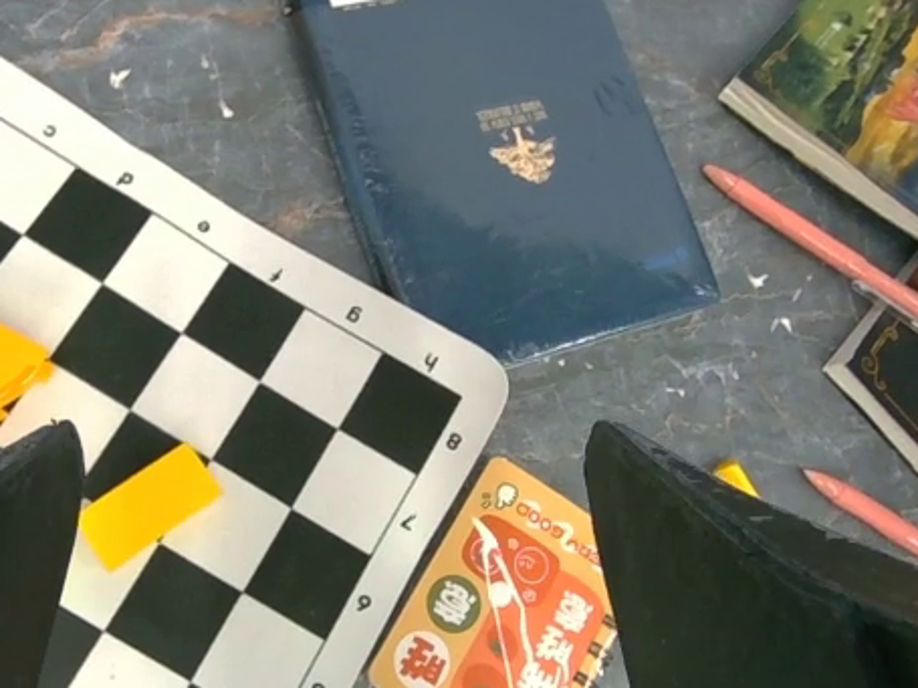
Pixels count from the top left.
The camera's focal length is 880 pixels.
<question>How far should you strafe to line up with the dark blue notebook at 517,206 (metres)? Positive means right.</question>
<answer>0.079</answer>
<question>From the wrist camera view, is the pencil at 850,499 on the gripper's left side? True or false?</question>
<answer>False.</answer>
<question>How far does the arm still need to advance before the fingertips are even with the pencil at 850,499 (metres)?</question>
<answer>0.115</answer>
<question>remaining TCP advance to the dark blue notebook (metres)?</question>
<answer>0.204</answer>
